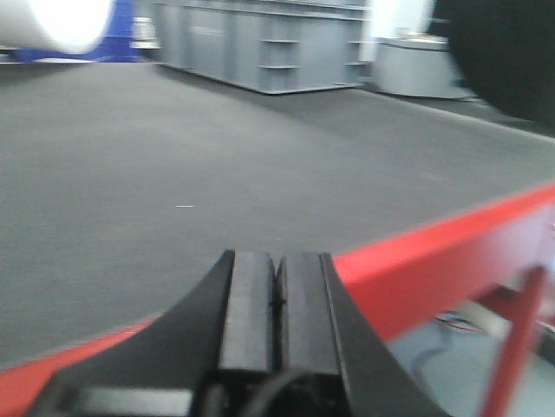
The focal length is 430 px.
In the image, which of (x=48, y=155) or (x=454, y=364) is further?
(x=454, y=364)

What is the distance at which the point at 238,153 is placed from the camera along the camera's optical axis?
66.9 centimetres

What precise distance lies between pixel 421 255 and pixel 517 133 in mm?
690

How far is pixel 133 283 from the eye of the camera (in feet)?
1.094

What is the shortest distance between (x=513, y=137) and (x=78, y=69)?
1164 millimetres

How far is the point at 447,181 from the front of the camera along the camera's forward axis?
24.52 inches

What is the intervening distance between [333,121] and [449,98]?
49.9 centimetres

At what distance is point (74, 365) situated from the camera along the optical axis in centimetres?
6.4

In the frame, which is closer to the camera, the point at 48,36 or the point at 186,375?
the point at 186,375

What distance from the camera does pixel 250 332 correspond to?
0.259ft

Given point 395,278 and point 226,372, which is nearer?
point 226,372

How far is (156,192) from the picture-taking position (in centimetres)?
50.3

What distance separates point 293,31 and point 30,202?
0.796 metres

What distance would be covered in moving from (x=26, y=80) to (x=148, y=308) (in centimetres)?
98.4

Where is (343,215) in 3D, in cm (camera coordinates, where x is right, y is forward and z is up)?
(8.6, 48.4, -3.2)

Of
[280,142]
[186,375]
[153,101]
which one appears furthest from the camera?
[153,101]

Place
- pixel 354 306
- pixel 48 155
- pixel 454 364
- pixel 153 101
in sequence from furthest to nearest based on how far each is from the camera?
1. pixel 454 364
2. pixel 153 101
3. pixel 48 155
4. pixel 354 306

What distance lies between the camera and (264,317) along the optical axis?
84 mm

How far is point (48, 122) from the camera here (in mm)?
746

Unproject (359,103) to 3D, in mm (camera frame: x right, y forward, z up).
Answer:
(236, 1107, 217)

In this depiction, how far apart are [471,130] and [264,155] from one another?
0.518m

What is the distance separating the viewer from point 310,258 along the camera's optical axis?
10.9cm

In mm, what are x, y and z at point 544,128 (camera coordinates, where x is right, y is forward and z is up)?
(641, 1001, 138)
